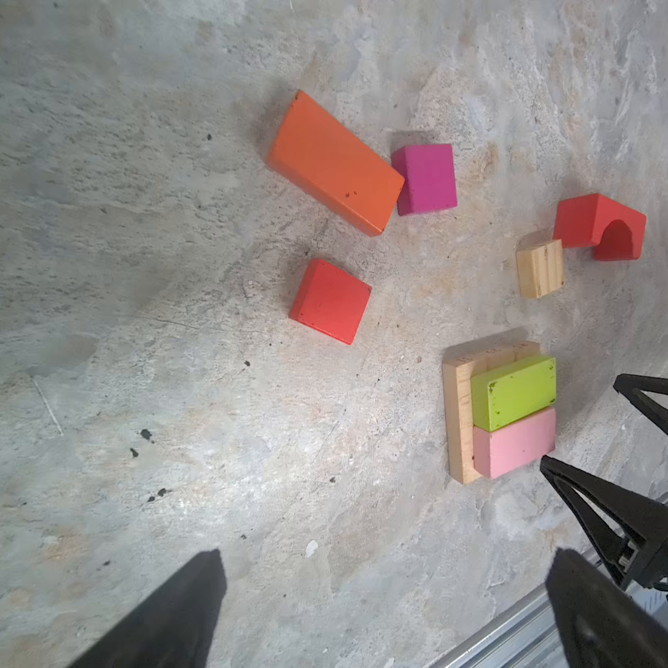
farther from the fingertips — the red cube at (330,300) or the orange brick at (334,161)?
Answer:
The orange brick.
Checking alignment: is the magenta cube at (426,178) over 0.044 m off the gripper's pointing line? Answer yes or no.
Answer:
Yes.
